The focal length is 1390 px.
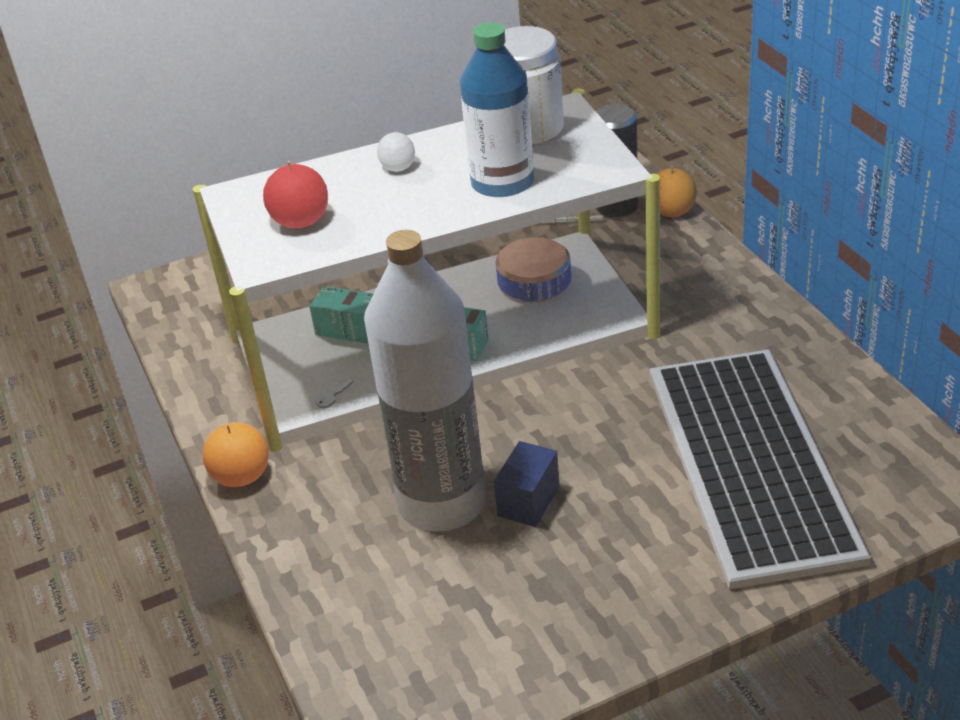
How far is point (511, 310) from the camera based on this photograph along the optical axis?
1.558 m

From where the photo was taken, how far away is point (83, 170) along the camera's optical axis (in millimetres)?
1905

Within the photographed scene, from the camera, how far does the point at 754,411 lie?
1.402 metres

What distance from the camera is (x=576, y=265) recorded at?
161.2 centimetres

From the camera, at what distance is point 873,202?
1797 mm

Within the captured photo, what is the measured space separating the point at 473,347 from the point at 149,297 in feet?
1.426

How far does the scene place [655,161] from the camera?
136.35 inches

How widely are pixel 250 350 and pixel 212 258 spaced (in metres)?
0.198

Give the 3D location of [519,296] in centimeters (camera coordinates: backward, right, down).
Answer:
(-156.0, 4.4, -7.1)

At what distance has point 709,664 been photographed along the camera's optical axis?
3.957 ft

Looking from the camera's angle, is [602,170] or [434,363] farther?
[602,170]

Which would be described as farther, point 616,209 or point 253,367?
point 616,209

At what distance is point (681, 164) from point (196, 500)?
5.399ft

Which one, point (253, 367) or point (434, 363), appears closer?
point (434, 363)

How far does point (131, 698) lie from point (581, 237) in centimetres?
121.3

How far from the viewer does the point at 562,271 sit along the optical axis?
5.094 ft

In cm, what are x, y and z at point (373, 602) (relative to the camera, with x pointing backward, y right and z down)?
(-127.3, -9.7, 22.2)
